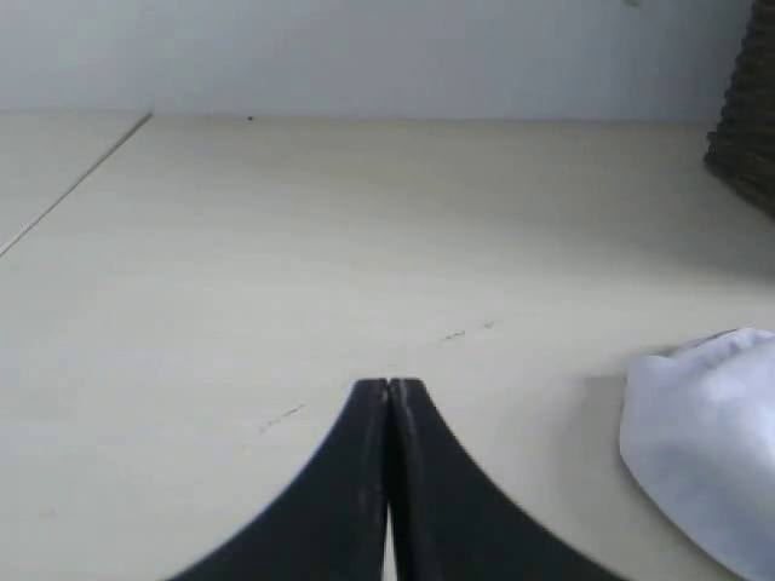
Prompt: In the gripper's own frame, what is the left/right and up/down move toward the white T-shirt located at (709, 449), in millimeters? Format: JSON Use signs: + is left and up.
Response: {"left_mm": -158, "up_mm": -119}

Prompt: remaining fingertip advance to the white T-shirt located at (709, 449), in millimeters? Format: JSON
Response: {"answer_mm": 145}

